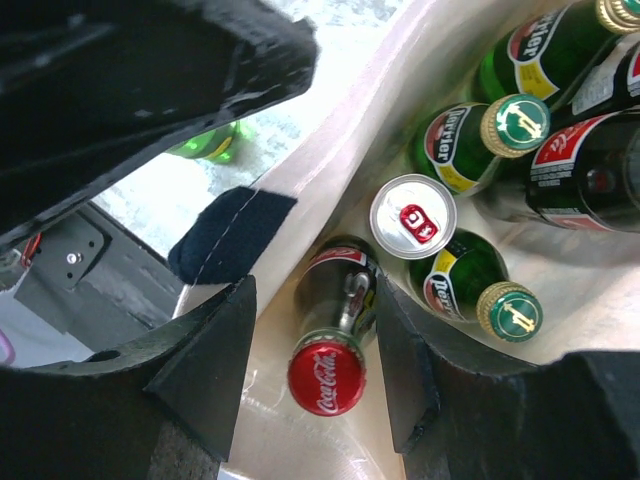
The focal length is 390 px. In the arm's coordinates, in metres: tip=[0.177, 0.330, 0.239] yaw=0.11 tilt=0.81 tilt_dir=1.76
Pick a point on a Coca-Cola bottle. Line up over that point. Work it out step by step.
Coca-Cola bottle: at (334, 297)
Going straight down, the gripper lands at: (333, 259)
Gap right in the picture ≈ 0.004 m
Gap up in the picture ≈ -0.015 m
Picture right, in the arm's axes = (cos(yaw), sin(yaw)) = (cos(0.11), sin(0.11)) = (0.994, 0.110)
Picture up, in the arm's axes = (-sin(yaw), cos(yaw)) = (-0.110, 0.994)
Move = gap right * picture right + gap up * picture up = 0.004 * (0.994, 0.110) + (-0.015) * (-0.110, 0.994) = (0.006, -0.014) m
New position = tip + move = (0.177, 0.330) + (0.006, -0.014) = (0.183, 0.316) m
Length of the move = sqrt(0.006^2 + (-0.014)^2) = 0.015 m
Lined up already (within 0.02 m)? 0.015 < 0.02, so yes
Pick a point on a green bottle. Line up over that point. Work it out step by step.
Green bottle: at (454, 149)
Going straight down, the gripper lands at: (333, 259)
Gap right in the picture ≈ 0.072 m
Gap up in the picture ≈ 0.065 m
Picture right, in the arm's axes = (cos(yaw), sin(yaw)) = (cos(0.11), sin(0.11)) = (0.994, 0.110)
Picture up, in the arm's axes = (-sin(yaw), cos(yaw)) = (-0.110, 0.994)
Move = gap right * picture right + gap up * picture up = 0.072 * (0.994, 0.110) + 0.065 * (-0.110, 0.994) = (0.064, 0.073) m
New position = tip + move = (0.177, 0.330) + (0.064, 0.073) = (0.241, 0.403) m
Length of the move = sqrt(0.064^2 + 0.073^2) = 0.097 m
Lined up already (within 0.02 m)? 0.097 >= 0.02, so no
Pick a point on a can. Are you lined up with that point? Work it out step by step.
Can: at (412, 214)
Going straight down, the gripper lands at: (333, 259)
Gap right in the picture ≈ 0.047 m
Gap up in the picture ≈ 0.026 m
Picture right, in the arm's axes = (cos(yaw), sin(yaw)) = (cos(0.11), sin(0.11)) = (0.994, 0.110)
Picture up, in the arm's axes = (-sin(yaw), cos(yaw)) = (-0.110, 0.994)
Move = gap right * picture right + gap up * picture up = 0.047 * (0.994, 0.110) + 0.026 * (-0.110, 0.994) = (0.044, 0.031) m
New position = tip + move = (0.177, 0.330) + (0.044, 0.031) = (0.221, 0.361) m
Length of the move = sqrt(0.044^2 + 0.031^2) = 0.054 m
Lined up (within 0.02 m)? 0.054 >= 0.02, so no
